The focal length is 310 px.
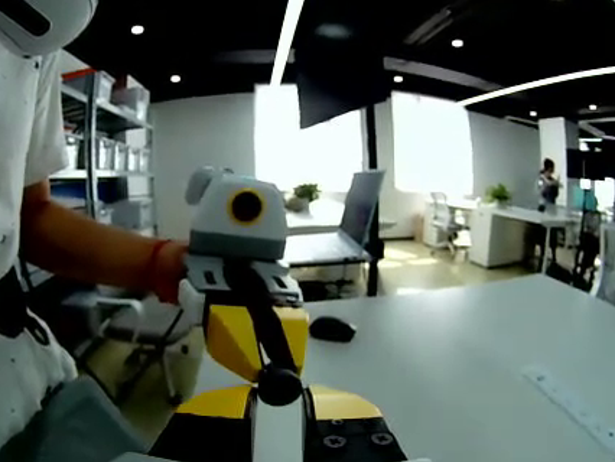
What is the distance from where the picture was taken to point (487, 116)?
503.5cm

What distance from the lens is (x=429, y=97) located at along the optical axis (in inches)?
192.41

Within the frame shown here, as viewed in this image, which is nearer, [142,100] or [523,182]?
[142,100]

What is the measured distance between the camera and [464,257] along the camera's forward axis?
4130mm

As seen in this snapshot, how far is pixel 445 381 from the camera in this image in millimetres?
446

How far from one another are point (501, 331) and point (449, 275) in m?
3.098

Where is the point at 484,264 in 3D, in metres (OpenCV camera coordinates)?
(2.387, 0.424, 3.611)

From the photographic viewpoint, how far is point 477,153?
16.640 feet

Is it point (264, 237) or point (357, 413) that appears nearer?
point (357, 413)

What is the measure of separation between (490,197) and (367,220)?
13.240 ft

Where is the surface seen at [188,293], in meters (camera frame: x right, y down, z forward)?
(-0.073, 0.039, 0.177)

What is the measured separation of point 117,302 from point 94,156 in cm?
113.9

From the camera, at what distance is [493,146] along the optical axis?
5102 mm

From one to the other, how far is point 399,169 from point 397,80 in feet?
5.081

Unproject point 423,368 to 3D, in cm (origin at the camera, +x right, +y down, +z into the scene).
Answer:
(21.8, 24.6, 49.1)

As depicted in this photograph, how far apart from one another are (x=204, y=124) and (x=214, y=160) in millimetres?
615

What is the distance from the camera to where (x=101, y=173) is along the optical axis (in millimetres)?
1810

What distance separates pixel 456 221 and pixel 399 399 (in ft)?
14.764

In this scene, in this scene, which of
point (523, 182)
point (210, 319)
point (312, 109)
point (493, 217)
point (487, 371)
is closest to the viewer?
point (210, 319)

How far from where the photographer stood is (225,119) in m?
4.400

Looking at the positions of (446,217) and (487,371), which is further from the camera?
(446,217)

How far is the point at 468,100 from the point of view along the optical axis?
189.70 inches

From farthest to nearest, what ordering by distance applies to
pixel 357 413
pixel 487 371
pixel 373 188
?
pixel 373 188 → pixel 487 371 → pixel 357 413
